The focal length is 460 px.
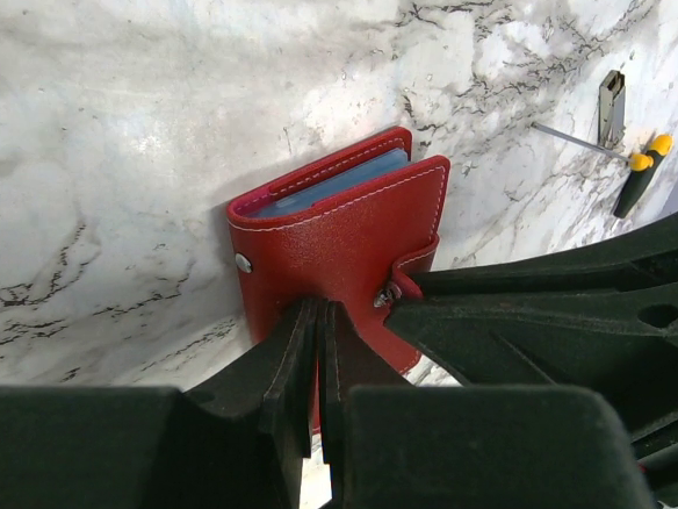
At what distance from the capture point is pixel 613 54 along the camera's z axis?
0.26 m

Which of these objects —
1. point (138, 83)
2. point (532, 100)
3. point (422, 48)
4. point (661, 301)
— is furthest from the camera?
point (532, 100)

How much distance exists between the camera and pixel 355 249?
14.7 cm

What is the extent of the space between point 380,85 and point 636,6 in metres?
0.20

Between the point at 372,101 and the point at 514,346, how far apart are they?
0.09 metres

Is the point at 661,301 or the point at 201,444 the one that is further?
the point at 661,301

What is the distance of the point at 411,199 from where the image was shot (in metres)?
0.15

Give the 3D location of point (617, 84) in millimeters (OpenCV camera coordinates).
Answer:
(166, -101, 268)

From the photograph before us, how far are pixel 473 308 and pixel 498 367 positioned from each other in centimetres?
2.3

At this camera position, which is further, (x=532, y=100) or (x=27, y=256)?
(x=532, y=100)

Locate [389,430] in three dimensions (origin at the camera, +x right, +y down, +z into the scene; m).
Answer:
(0.004, 0.012, 0.032)

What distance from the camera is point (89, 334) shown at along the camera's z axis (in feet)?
0.38

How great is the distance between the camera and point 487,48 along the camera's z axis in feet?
0.57

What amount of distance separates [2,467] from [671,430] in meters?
0.16

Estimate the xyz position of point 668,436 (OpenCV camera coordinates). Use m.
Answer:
(0.097, 0.053, 0.132)

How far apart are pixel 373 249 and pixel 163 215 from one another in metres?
0.07

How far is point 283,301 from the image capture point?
14.1 cm

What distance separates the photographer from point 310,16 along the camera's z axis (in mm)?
117

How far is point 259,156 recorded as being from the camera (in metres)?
0.13

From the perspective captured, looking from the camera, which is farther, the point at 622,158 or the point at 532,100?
the point at 622,158

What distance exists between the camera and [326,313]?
12.9 centimetres

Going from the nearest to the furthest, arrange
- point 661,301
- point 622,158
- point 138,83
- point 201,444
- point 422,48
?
point 201,444 < point 138,83 < point 661,301 < point 422,48 < point 622,158
